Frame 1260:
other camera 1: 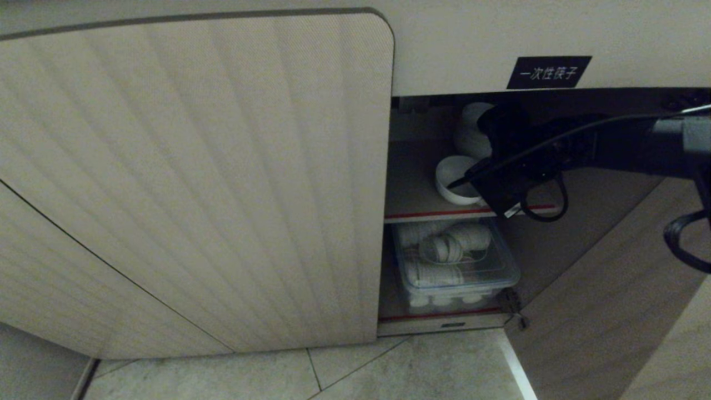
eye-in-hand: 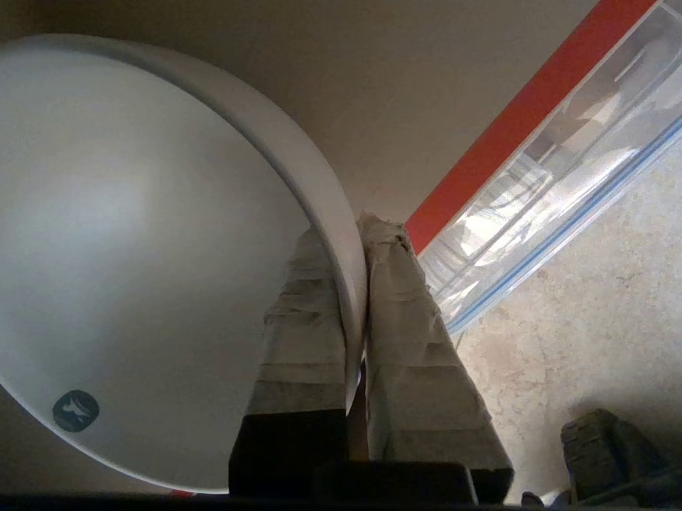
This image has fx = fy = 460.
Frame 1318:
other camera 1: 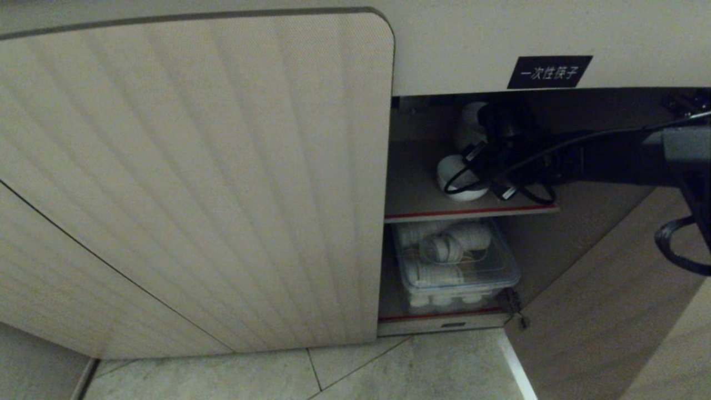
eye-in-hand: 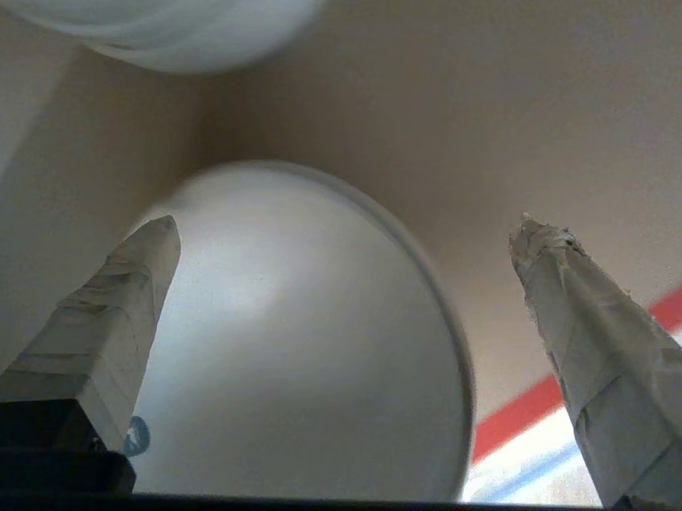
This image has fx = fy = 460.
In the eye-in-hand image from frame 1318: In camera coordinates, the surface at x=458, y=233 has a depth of seven inches.
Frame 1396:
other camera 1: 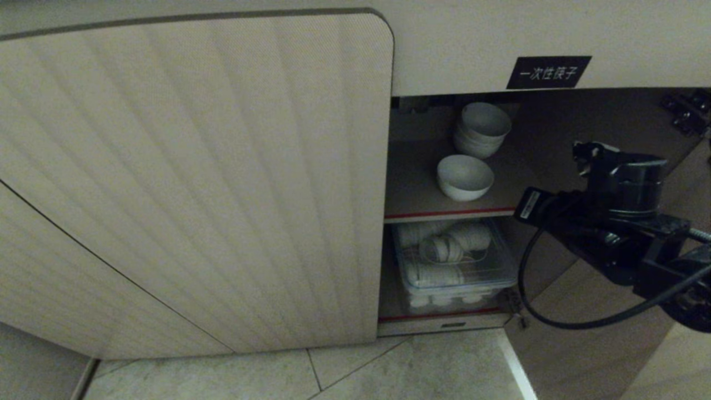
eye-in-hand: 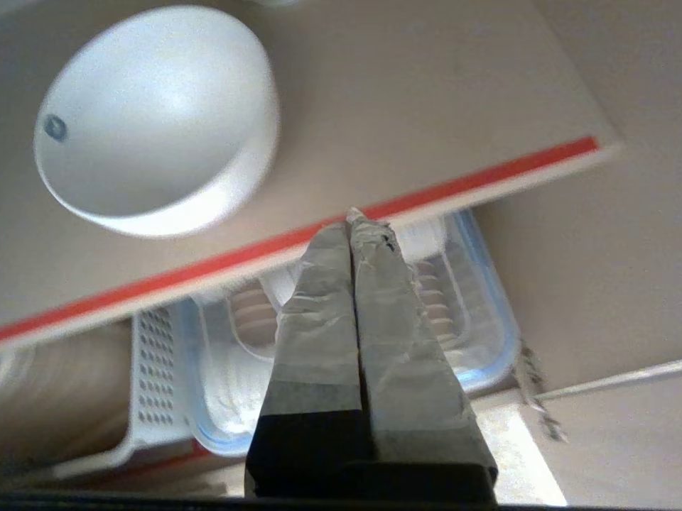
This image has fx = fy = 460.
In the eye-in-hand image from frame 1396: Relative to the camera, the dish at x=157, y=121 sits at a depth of eleven inches.
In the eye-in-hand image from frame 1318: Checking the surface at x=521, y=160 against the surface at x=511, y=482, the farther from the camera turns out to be the surface at x=511, y=482.
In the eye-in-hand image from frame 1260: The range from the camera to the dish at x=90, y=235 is six inches.
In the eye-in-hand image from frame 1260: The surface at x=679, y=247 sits twenty-two inches from the camera.
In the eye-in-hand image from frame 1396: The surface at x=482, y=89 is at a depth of ten inches.
